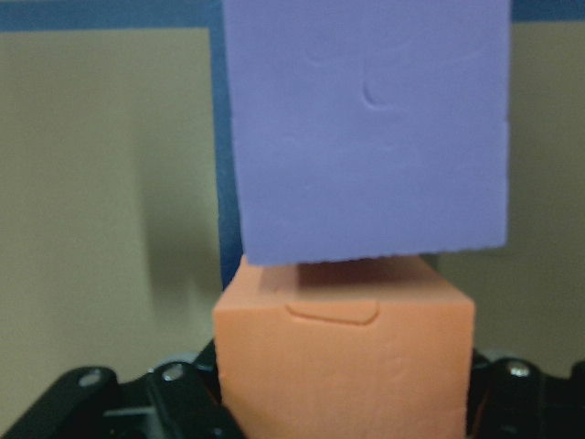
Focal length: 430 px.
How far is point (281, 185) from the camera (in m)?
0.091
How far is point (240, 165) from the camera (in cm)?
9.1
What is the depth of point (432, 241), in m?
0.093
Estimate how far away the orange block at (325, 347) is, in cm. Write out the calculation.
True span ≈ 6.1 cm
Endpoints: (216, 347), (471, 347)
Span in pixels = 471 - 216 = 255 px
Distance = focal length · true span / span in pixels = 430 · 6.1 / 255 = 10.3 cm
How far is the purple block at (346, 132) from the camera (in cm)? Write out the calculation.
True span ≈ 5.7 cm
Endpoints: (233, 132), (507, 132)
Span in pixels = 507 - 233 = 274 px
Distance = focal length · true span / span in pixels = 430 · 5.7 / 274 = 8.9 cm
